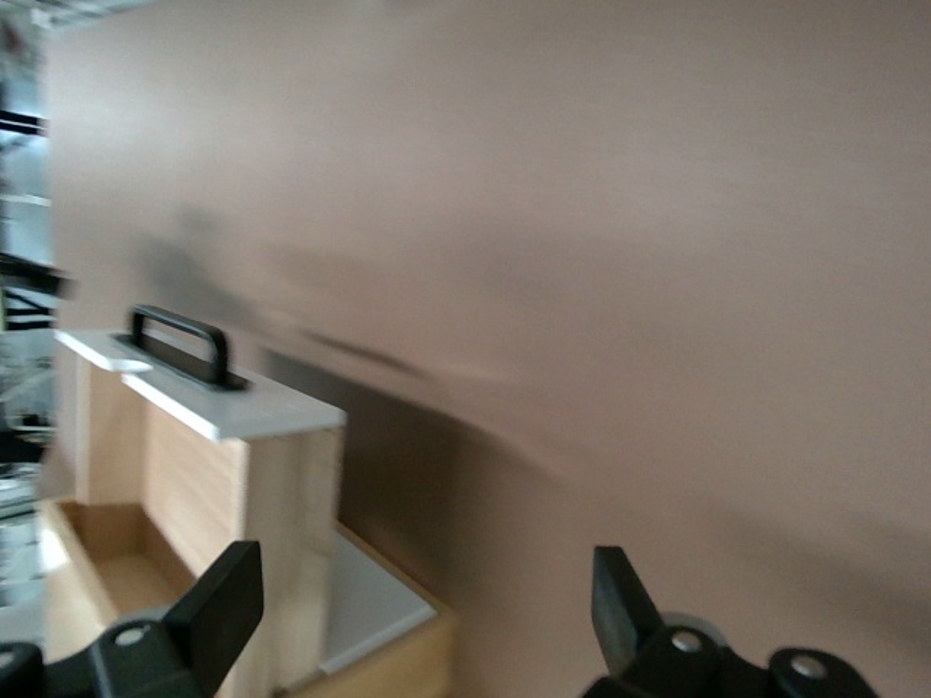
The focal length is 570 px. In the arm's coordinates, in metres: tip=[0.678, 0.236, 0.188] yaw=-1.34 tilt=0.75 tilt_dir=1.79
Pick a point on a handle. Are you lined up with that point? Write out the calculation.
Handle: at (218, 348)
Spot straight below the gripper: (679, 433)
Error right in the picture ~ -0.271 m
Error up in the picture ~ 0.040 m
Picture right, in the arm's axes = (cos(yaw), sin(yaw)) = (cos(-1.34), sin(-1.34)) = (0.229, -0.973)
Picture up, in the arm's axes = (-sin(yaw), cos(yaw)) = (0.973, 0.229)
Move = error right * picture right + error up * picture up = -0.271 * (0.229, -0.973) + 0.040 * (0.973, 0.229) = (-0.023, 0.273) m
Goal = tip + move = (0.678, 0.236) + (-0.023, 0.273) = (0.655, 0.509) m
Distance to move = sqrt((-0.023)**2 + 0.273**2) = 0.274 m
Lined up (within 0.02 m)? 0.274 >= 0.02, so no
